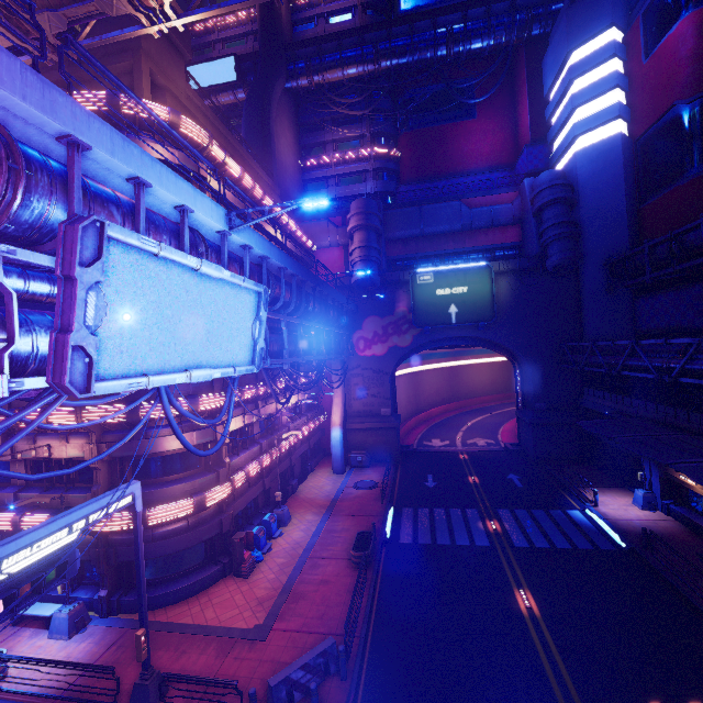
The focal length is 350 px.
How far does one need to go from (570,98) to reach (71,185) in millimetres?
40086

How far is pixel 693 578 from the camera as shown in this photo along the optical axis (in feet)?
48.5

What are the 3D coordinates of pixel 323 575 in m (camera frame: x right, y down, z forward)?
(-1.40, 11.19, 17.59)

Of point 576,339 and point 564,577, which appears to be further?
point 576,339

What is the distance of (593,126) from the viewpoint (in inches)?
1180

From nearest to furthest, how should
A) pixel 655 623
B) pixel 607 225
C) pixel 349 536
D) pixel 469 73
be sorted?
pixel 655 623
pixel 349 536
pixel 607 225
pixel 469 73

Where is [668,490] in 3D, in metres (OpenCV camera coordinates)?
(19.28, 8.46, 21.39)

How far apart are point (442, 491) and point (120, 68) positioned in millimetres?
32548

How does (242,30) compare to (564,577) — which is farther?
(242,30)

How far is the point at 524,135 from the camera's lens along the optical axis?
39.7 m

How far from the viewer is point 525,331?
108 ft

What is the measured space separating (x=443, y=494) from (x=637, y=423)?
13.3 m

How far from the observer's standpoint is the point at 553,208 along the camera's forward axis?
97.2 ft

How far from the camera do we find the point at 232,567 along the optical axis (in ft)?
60.3

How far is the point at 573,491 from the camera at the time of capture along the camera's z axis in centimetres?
2528

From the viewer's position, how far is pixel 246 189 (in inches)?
923

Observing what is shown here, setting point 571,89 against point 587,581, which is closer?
point 587,581

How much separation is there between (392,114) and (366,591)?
52029 millimetres

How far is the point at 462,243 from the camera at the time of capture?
117ft

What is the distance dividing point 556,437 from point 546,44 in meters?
41.0

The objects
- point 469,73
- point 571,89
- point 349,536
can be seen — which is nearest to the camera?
point 349,536

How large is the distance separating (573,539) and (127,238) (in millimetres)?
24505

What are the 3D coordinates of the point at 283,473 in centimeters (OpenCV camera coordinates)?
(-527, 956, 2744)
